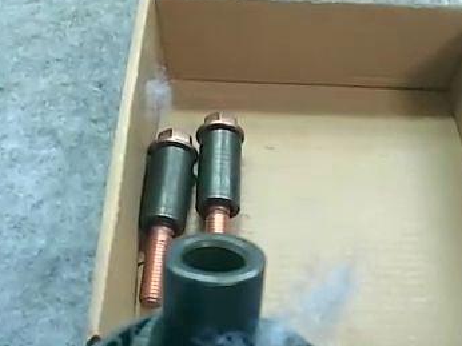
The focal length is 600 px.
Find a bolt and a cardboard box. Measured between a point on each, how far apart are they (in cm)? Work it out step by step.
Bolt: pixel (167, 185), depth ≈ 23.4 cm
Cardboard box: pixel (399, 160), depth ≈ 26.9 cm
Gap in the image plane ≈ 10.0 cm
Depth gap = 26.9 - 23.4 = 3.5 cm
Distance = sqrt(gap in the image plane^2 + depth gap^2) = sqrt(10.0^2 + 3.5^2) = 10.6 cm
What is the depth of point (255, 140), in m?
0.271
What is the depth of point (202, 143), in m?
0.249
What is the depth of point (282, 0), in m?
0.251
